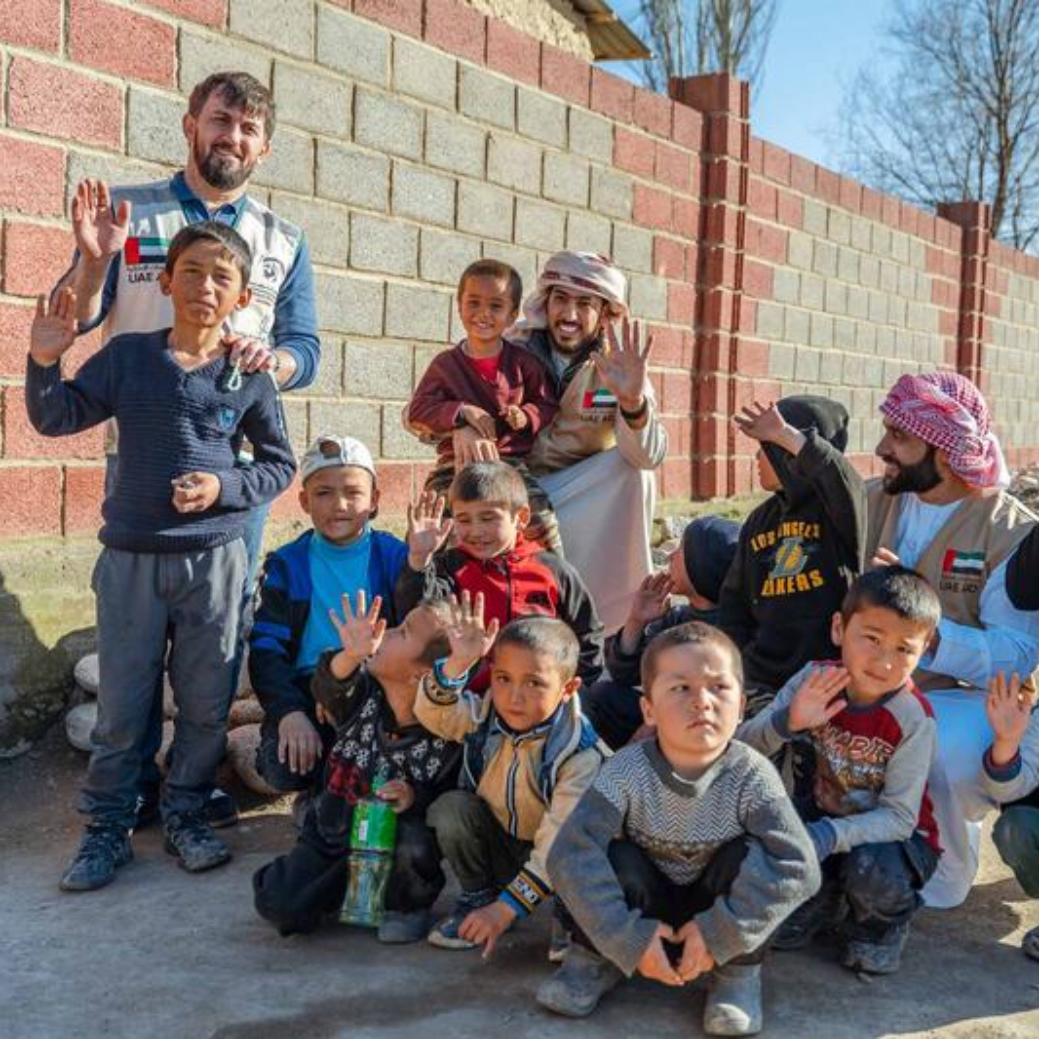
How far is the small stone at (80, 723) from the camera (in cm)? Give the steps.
Endpoints: (90, 701), (81, 752)
Real size ≈ 17.0 cm
Size in the image = √((90 − 81)² + (752 − 701)²) = 52 px
Focal length ≈ 1380 px
Distance = focal length × real size ÷ size in the image = 1380 × 17.0 ÷ 52 = 451.2 cm
